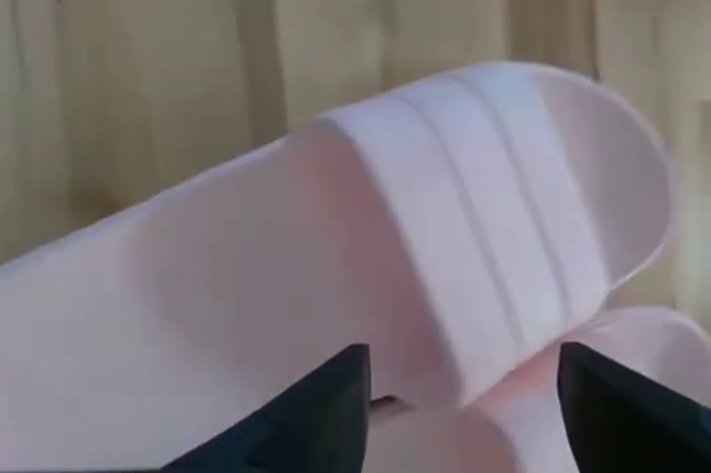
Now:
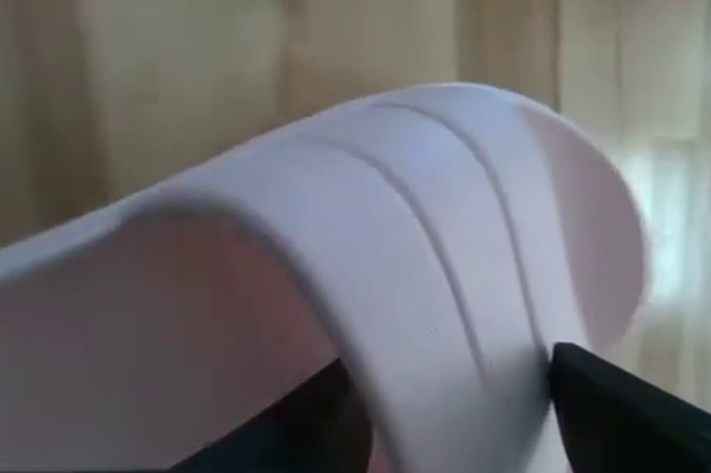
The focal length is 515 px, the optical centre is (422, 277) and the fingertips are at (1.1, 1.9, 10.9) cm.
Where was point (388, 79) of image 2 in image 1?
[454, 60]
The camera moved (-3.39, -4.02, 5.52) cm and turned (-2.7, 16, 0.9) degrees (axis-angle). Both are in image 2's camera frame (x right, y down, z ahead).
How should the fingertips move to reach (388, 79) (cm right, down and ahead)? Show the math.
Same point in image 1: (454, 60)
Lens distortion: small
With the camera's turn undone = (454, 60) rotated by (2.7, -16, -0.9) degrees = (304, 26)
Parallax in x = 304 - 388 = -84 px
Pixels from centre = 304 - 422 = -118 px
Depth = (focal length * move right - pixels from centre * move ahead) / parallax = (515 * (-3.39) - (-118) * 5.52) / (-84) = (-1745.85 - (-651.36)) / (-84) = -1094.49 / (-84) = 13.0 cm
Right of the camera = (x - centre x) * depth / focal length = (388 - 422) * 13.0 / 515 = -0.9 cm
Down from the camera = (y - centre y) * depth / focal length = (79 - 277) * 13.0 / 515 = -5.0 cm
From the fingertips = (right, down, depth) - fingertips = (-0.9, -5.0, 13.0) - (1.1, 1.9, 10.9) = (-2.0, -6.9, 2.1) cm
Would closing now pinch that exact spot? no
